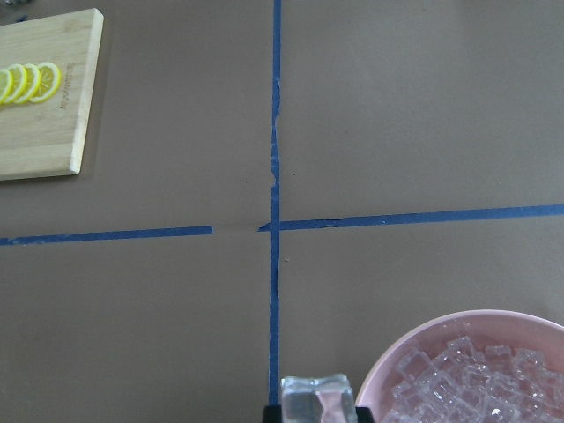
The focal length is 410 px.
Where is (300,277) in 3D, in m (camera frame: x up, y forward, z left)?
(-0.069, 0.422, -0.018)

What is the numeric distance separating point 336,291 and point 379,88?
23.0 cm

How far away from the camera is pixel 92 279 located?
0.475 metres

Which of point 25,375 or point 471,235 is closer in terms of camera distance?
point 471,235

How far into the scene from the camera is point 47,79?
547 millimetres

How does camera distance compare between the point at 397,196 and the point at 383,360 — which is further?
the point at 397,196

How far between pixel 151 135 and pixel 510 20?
43.5 cm

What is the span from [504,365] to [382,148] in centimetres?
23.3

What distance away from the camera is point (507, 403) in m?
0.317

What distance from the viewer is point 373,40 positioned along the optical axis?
0.475 m

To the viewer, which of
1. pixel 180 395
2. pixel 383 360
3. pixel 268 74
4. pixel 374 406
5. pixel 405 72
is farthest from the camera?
pixel 268 74

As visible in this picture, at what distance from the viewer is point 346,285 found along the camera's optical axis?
16.11 inches

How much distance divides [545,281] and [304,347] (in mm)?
231

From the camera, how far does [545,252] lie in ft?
1.235

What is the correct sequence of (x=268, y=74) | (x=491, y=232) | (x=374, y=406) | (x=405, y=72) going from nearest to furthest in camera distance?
1. (x=374, y=406)
2. (x=491, y=232)
3. (x=405, y=72)
4. (x=268, y=74)

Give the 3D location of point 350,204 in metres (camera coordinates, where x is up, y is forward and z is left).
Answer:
(0.006, 0.430, -0.071)

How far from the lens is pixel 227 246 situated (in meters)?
0.448

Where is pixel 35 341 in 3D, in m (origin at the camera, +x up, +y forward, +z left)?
(-0.152, 0.470, 0.286)

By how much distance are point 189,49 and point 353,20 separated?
214mm

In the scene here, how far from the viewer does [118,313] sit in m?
0.456

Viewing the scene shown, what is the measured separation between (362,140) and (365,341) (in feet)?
0.688

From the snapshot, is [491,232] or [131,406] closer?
[491,232]

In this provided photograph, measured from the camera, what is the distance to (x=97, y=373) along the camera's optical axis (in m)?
0.443
